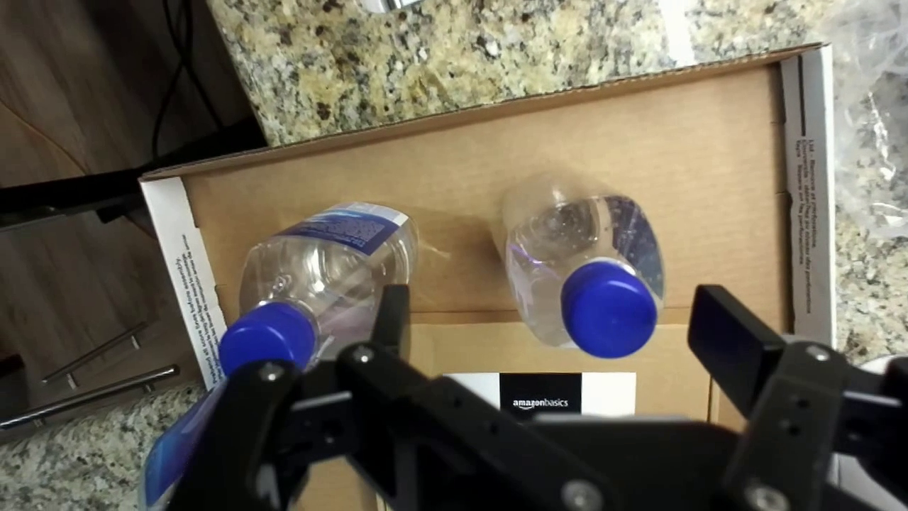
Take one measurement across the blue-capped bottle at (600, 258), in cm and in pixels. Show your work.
True size ≈ 6.3 cm
Edges: (511, 286), (657, 242)
Size in the image = √((657 − 511)² + (286 − 242)²) = 152 px
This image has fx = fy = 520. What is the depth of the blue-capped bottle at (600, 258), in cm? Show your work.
Depth = focal length × true size ÷ size in the image = 520 × 6.3 ÷ 152 = 21.6 cm
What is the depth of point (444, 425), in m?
0.086
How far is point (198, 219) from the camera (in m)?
0.366
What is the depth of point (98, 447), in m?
0.423
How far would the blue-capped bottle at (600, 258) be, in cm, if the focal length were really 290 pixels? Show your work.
Depth = focal length × true size ÷ size in the image = 290 × 6.3 ÷ 152 = 12.0 cm
